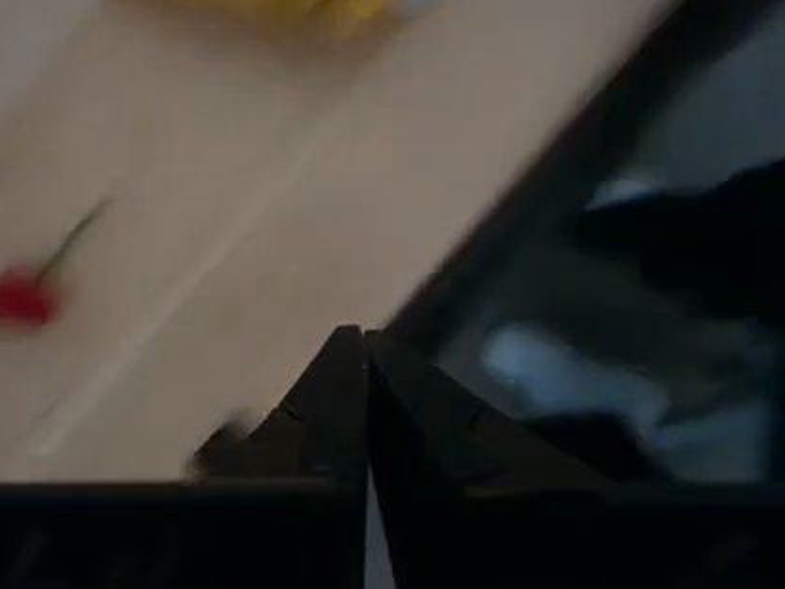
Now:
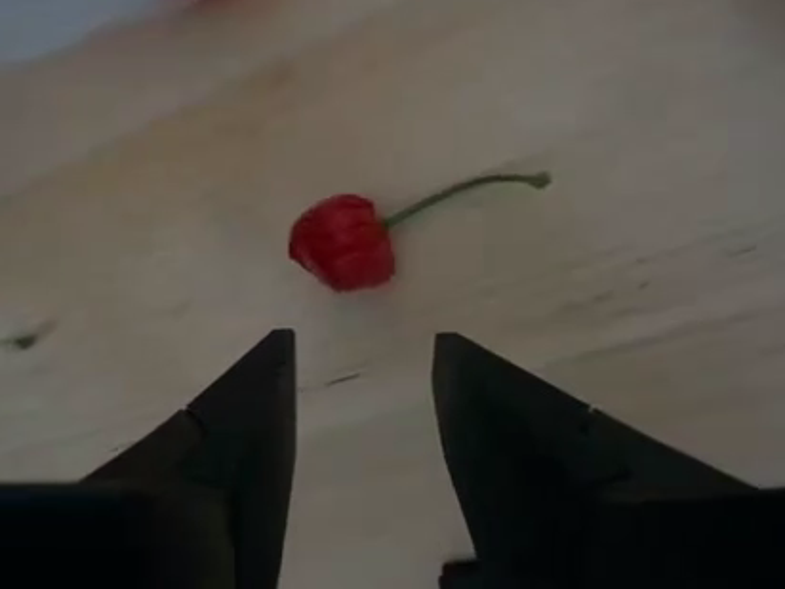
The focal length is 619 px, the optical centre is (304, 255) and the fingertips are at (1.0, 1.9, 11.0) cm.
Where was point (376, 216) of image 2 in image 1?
[30, 273]
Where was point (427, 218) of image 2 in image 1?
[65, 259]
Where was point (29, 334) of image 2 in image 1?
out of view
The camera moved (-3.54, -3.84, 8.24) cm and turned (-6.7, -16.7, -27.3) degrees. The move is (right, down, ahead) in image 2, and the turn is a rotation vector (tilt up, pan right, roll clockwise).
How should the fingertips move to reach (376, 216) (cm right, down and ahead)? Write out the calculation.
In image 1: (30, 273)
Lens distortion: small
With the camera's turn undone = (30, 273) rotated by (6.7, 16.7, 27.3) degrees = (255, 125)
Disparity in x = 255 - 376 = -121 px
Pixels from centre = 255 - 304 = -49 px
Depth = (focal length * move right - pixels from centre * move ahead) / disparity = (619 * (-3.54) - (-49) * 8.24) / (-121) = (-2191.26 - (-403.76)) / (-121) = -1787.5 / (-121) = 14.8 cm
Right of the camera = (x - centre x) * depth / focal length = (376 - 304) * 14.8 / 619 = 1.7 cm
Down from the camera = (y - centre y) * depth / focal length = (216 - 255) * 14.8 / 619 = -0.9 cm
Offset = (right, down, depth) - fingertips = (1.7, -0.9, 14.8) - (1.0, 1.9, 11.0) = (0.7, -2.8, 3.8) cm
Is that point where the fingertips would close? no
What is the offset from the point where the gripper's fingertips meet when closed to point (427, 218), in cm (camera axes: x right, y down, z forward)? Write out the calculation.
In image 1: (65, 259)
Lens distortion: small
With the camera's turn undone = (65, 259) rotated by (6.7, 16.7, 27.3) degrees = (288, 126)
Disparity in x = 288 - 427 = -139 px
Pixels from centre = 288 - 304 = -16 px
Depth = (focal length * move right - pixels from centre * move ahead) / disparity = (619 * (-3.54) - (-16) * 8.24) / (-139) = (-2191.26 - (-131.84)) / (-139) = -2059.42 / (-139) = 14.8 cm
Right of the camera = (x - centre x) * depth / focal length = (427 - 304) * 14.8 / 619 = 2.9 cm
Down from the camera = (y - centre y) * depth / focal length = (218 - 255) * 14.8 / 619 = -0.9 cm
Offset = (right, down, depth) - fingertips = (2.9, -0.9, 14.8) - (1.0, 1.9, 11.0) = (1.9, -2.8, 3.8) cm
Is that point where the fingertips would close? no
